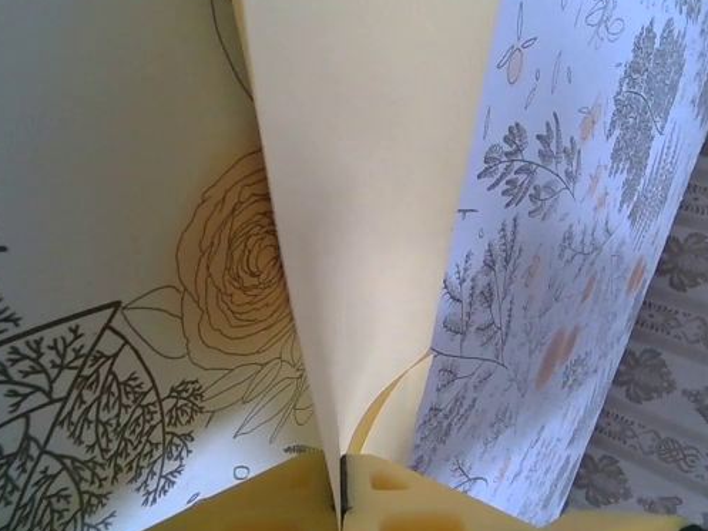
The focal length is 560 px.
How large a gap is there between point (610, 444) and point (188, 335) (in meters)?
0.688

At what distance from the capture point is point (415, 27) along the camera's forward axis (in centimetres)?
10.9

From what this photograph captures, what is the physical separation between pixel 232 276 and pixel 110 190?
28mm

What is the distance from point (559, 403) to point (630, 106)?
207 mm

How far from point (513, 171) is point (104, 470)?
145 mm

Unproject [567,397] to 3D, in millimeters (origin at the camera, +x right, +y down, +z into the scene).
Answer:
(157, 97, 411)

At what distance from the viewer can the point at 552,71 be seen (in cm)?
17.9

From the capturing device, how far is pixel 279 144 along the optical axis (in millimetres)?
90

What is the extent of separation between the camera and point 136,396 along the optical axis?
0.083m

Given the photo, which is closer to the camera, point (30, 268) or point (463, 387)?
point (30, 268)

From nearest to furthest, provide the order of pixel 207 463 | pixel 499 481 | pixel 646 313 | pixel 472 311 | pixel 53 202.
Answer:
pixel 53 202 < pixel 207 463 < pixel 472 311 < pixel 499 481 < pixel 646 313

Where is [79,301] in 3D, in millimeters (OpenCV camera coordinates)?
(-36, 5, 70)

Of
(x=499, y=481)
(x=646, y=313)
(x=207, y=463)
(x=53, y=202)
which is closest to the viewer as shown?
(x=53, y=202)

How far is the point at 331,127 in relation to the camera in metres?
0.098

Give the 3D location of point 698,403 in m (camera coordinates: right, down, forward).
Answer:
(0.374, 0.150, 0.611)

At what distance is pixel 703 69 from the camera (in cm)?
42.0

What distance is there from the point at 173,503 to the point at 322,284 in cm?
4.9

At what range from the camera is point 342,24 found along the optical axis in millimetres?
92

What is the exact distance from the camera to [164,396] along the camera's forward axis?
3.46 inches

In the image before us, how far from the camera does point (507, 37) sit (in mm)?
147

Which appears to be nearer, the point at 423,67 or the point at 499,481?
the point at 423,67

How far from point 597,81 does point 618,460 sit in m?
0.568

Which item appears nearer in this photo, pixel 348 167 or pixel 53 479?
pixel 53 479
